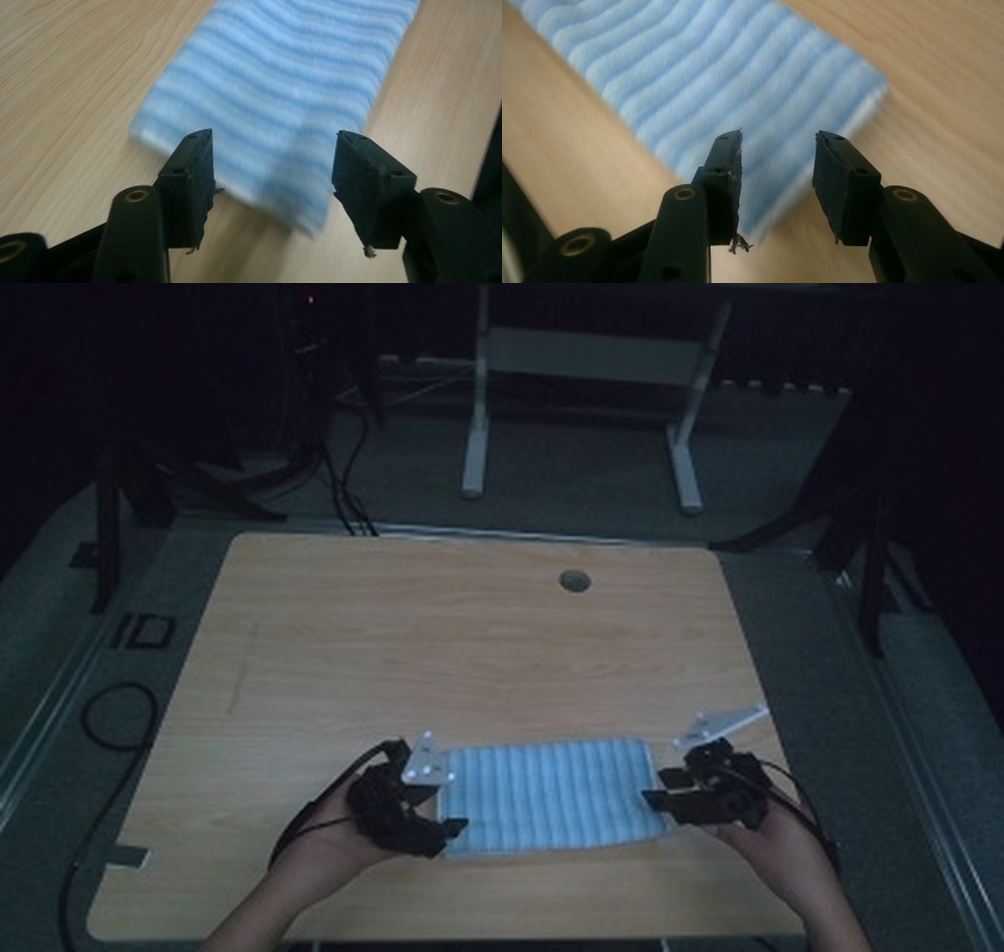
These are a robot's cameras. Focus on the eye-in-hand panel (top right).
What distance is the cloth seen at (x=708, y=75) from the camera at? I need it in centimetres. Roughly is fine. roughly 19 centimetres
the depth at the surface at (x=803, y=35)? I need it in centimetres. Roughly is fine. roughly 19 centimetres
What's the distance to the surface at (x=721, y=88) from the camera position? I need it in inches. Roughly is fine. roughly 7 inches
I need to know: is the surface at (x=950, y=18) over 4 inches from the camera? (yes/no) yes
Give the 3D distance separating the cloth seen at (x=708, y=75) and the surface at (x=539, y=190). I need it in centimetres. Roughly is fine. roughly 15 centimetres
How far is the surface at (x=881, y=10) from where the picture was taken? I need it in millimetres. roughly 196 millimetres
